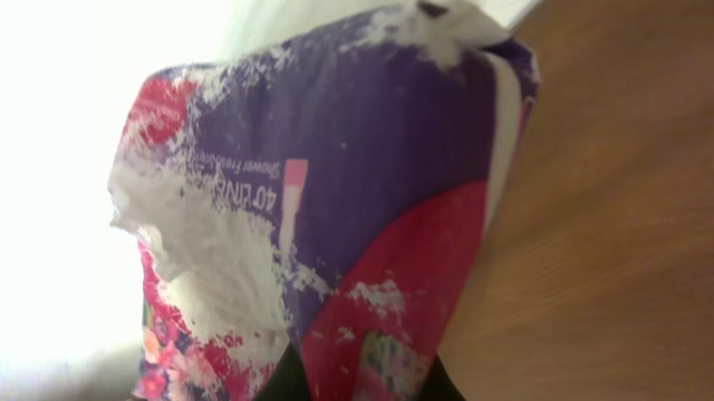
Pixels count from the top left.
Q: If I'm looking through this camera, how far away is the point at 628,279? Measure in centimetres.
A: about 16.0 cm
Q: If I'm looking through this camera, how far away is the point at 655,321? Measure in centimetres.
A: about 15.2 cm
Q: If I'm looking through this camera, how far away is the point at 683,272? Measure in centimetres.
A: about 14.7 cm
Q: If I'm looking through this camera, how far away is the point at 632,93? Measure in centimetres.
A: about 16.5 cm
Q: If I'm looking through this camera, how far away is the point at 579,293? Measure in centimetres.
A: about 17.5 cm
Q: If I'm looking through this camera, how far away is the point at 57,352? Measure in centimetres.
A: about 47.6 cm
